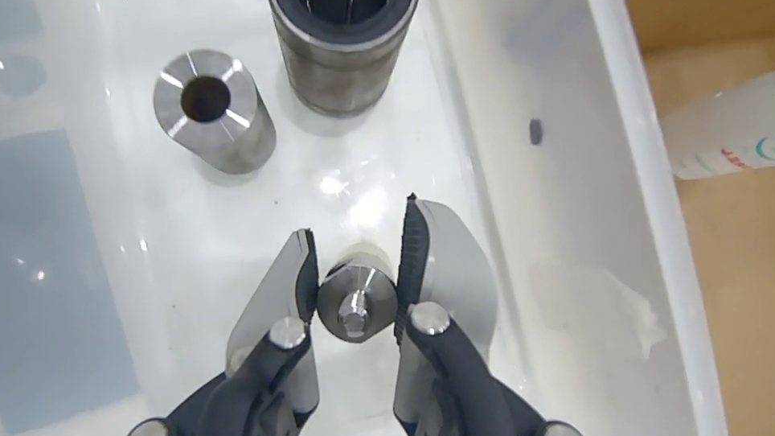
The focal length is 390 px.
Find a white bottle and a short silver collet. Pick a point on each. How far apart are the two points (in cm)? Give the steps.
White bottle: at (764, 142), depth ~ 14.7 cm
Short silver collet: at (213, 114), depth ~ 15.8 cm
Offset in the image plane ~ 23.0 cm
Depth offset = 15.8 - 14.7 = 1.1 cm
Distance = sqrt(offset in the image plane**2 + depth offset**2) = sqrt(23.0**2 + 1.1**2) = 23.0 cm
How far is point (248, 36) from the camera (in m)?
0.194
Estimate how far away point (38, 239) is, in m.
0.130
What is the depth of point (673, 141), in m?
0.191
